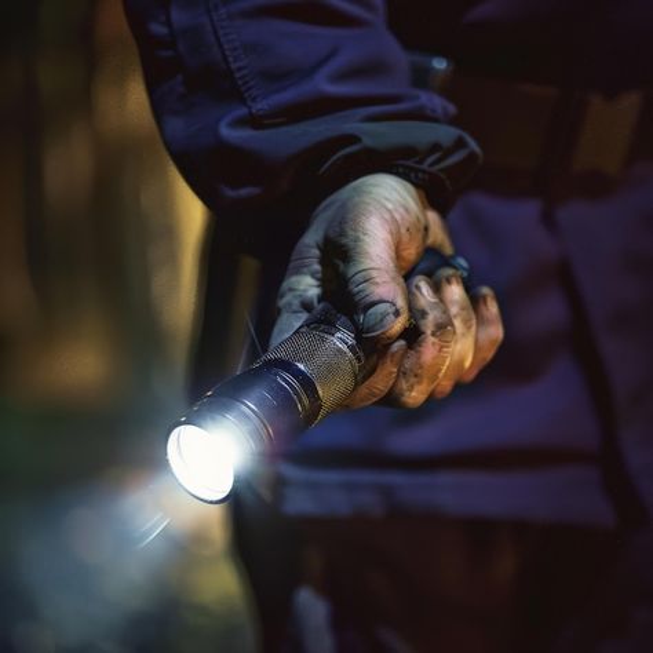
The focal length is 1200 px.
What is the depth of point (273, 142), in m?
0.562
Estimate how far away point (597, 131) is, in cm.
65.9
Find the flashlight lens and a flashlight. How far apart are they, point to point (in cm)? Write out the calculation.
Flashlight lens: pixel (203, 462), depth ≈ 49.1 cm
Flashlight: pixel (277, 394), depth ≈ 46.2 cm
Difference in the image plane ≈ 4.3 cm
Depth difference = 49.1 - 46.2 = 2.9 cm
Distance = √(difference in the image plane² + depth difference²) = √(4.3² + 2.9²) = 5.2 cm
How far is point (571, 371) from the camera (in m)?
0.661
